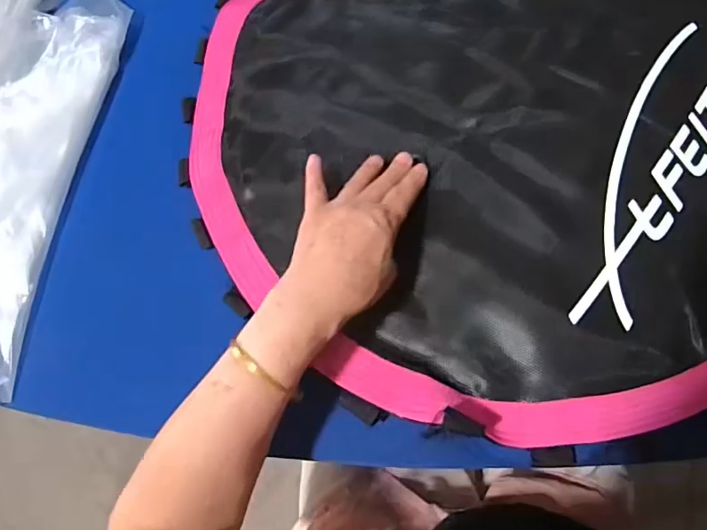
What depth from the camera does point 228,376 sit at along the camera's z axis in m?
0.376

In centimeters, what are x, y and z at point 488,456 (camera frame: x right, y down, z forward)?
(10.4, 15.2, 40.5)

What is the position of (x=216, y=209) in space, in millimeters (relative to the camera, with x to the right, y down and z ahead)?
(-134, -53, 523)

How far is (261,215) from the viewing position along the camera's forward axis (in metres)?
0.521

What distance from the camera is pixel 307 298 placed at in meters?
0.393

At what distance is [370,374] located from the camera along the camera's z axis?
0.438m

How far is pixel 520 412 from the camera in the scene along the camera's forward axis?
1.342 feet

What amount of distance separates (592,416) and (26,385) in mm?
584

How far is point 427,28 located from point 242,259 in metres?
0.323

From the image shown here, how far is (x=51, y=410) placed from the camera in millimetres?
534

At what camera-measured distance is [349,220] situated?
431 millimetres

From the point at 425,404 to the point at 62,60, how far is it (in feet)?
2.090

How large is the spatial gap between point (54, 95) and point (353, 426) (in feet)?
1.825

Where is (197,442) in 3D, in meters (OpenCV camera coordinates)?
(-0.109, 0.123, 0.356)

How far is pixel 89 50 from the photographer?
639mm

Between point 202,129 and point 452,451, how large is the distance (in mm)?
414

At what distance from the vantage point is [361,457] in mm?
441

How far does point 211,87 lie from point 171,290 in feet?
0.784
